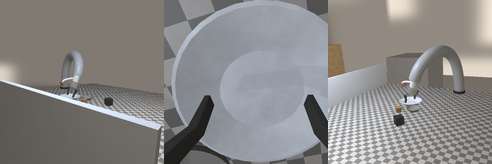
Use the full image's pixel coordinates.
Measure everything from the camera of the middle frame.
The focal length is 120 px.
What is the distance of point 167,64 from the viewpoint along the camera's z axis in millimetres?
122

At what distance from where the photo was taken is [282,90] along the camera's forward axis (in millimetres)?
118

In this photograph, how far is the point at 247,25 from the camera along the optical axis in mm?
87

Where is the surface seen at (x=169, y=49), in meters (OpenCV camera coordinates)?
(-0.070, -0.030, 0.116)

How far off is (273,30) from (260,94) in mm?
63

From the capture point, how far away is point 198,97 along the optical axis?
0.384ft

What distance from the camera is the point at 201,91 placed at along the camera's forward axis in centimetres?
11.6

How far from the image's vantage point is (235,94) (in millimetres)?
124

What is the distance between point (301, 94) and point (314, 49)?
0.049 meters

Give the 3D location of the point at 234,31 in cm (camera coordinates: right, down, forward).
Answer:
(-0.9, -3.9, 9.1)

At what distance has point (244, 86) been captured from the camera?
11.9cm

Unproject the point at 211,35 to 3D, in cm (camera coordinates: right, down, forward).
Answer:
(-2.5, -3.5, 9.0)

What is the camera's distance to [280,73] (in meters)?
0.111

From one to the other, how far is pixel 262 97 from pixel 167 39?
104mm

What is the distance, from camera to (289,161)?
0.534 ft

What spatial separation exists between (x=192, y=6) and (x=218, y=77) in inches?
2.44
